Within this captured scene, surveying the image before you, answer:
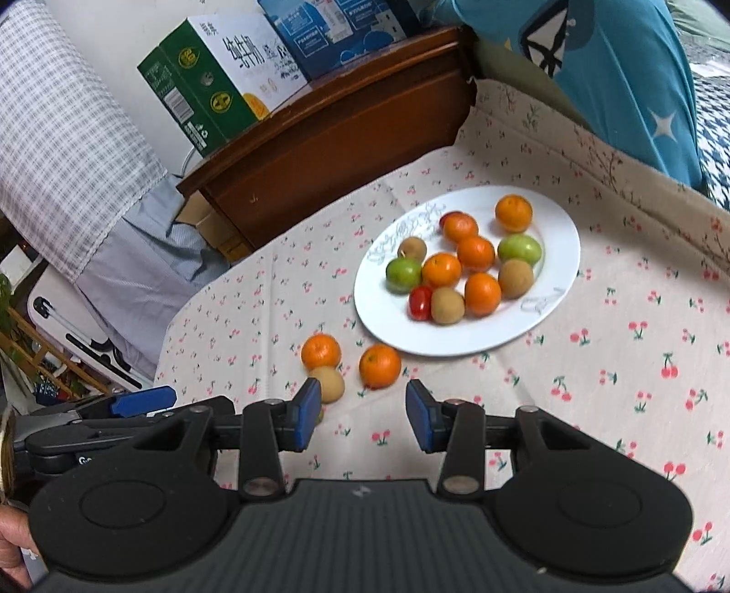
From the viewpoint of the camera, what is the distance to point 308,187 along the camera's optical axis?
489 millimetres

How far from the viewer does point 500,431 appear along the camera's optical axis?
3.46 inches

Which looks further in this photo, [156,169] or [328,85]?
[156,169]

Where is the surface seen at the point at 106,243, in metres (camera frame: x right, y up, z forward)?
(-0.538, 0.132, 0.563)

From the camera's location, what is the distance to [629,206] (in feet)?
0.631

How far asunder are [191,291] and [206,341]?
31.9 cm

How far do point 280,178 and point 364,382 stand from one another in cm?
35.9

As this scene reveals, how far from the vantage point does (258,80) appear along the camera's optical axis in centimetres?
41.7

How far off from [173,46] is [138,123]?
1.787ft

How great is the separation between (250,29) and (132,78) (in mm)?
470

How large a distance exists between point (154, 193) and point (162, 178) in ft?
0.214

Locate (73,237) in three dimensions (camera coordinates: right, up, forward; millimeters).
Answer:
(-609, 144, 518)

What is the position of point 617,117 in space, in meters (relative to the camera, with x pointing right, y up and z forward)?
(0.174, 0.128, 0.154)

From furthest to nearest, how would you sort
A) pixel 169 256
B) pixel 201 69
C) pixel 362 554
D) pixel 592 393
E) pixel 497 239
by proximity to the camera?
pixel 169 256, pixel 201 69, pixel 497 239, pixel 592 393, pixel 362 554

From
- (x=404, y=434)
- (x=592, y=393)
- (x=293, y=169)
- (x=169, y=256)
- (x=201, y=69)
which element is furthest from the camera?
(x=169, y=256)

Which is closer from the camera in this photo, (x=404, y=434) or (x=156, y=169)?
(x=404, y=434)

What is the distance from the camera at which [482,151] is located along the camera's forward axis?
0.384 m

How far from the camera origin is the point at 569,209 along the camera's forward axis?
0.862 feet

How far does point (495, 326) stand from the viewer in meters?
0.219

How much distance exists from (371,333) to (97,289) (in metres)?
0.687

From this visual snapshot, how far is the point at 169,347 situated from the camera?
464mm

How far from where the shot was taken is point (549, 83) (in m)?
0.216

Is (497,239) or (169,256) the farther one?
(169,256)
